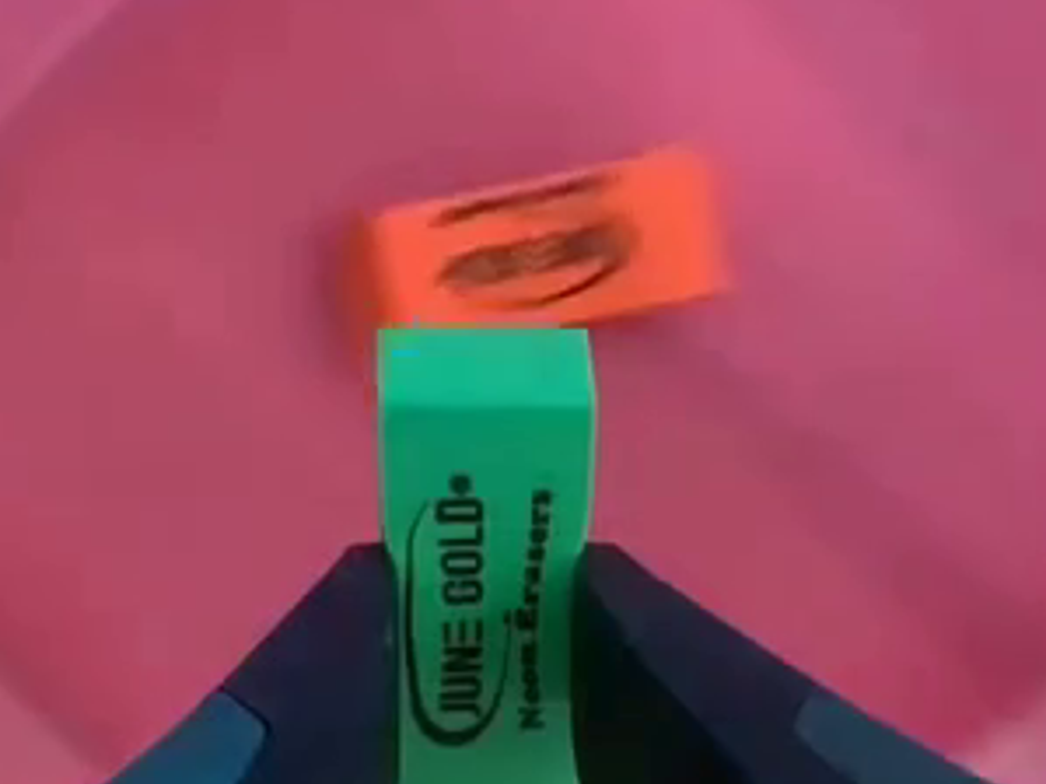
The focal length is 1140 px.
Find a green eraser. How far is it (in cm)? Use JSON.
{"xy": [484, 582], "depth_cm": 9.8}
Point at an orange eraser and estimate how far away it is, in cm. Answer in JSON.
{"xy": [547, 243], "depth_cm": 15.4}
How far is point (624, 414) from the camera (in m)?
0.166
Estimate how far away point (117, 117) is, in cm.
16.0
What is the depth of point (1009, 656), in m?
0.171
